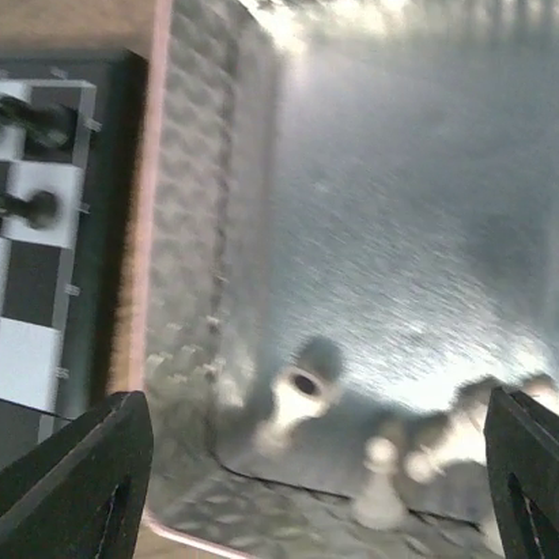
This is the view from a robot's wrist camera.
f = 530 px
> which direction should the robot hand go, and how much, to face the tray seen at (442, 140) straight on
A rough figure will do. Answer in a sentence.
For the TCP to aim directly at the tray, the required in-plane correction is 41 mm right and 25 mm up.
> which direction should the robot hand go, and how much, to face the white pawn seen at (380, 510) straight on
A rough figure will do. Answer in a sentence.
For the TCP to aim directly at the white pawn seen at (380, 510), the required in-plane correction is 19 mm right and 70 mm down.
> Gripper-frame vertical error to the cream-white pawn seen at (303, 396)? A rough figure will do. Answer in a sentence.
For the arm to point straight at the cream-white pawn seen at (303, 396), its up/down shift in the gripper's own frame is 46 mm down.
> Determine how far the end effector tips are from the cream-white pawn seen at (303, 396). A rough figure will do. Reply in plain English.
Straight-line range from the fingertips to the cream-white pawn seen at (303, 396): 73 mm.
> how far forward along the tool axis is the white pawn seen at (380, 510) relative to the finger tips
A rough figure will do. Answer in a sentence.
For the fingertips to be even with the white pawn seen at (380, 510), the arm must advance 35 mm.
